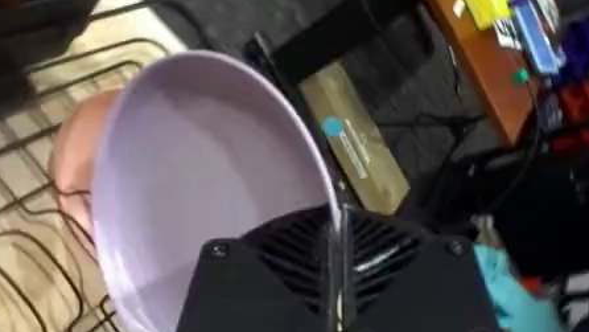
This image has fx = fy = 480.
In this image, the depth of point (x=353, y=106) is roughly 81.5 inches.
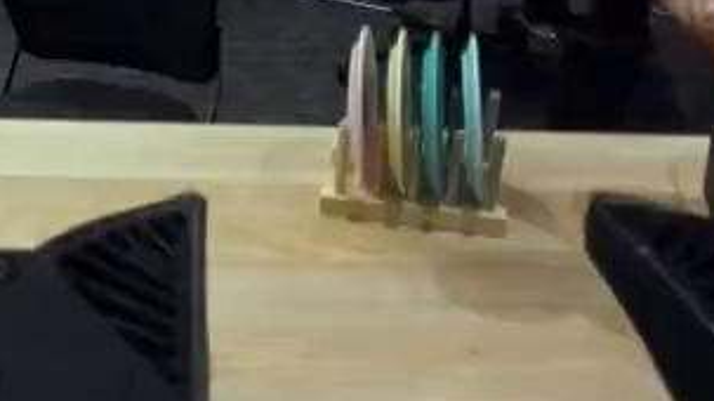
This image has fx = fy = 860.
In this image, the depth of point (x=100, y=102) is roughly 69.3 inches.
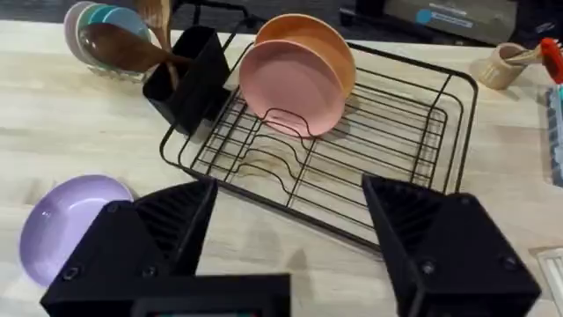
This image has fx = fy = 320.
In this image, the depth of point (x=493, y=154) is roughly 20.9 inches.
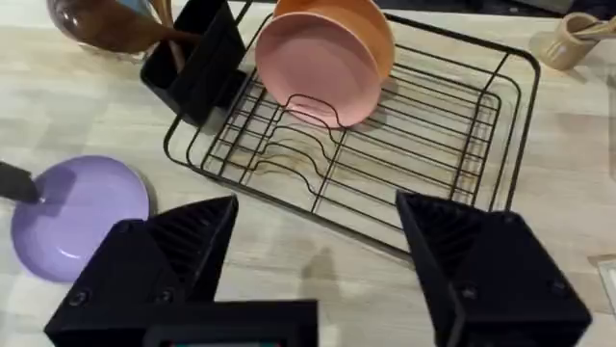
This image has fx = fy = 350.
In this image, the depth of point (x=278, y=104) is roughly 21.4 inches.
